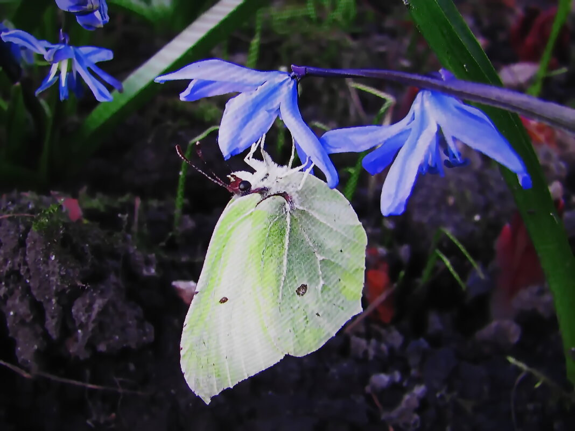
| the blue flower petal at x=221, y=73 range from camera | 10.5 cm |
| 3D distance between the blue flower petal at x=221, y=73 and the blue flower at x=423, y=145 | 2.8 cm |
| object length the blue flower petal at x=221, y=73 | 1.8 cm |
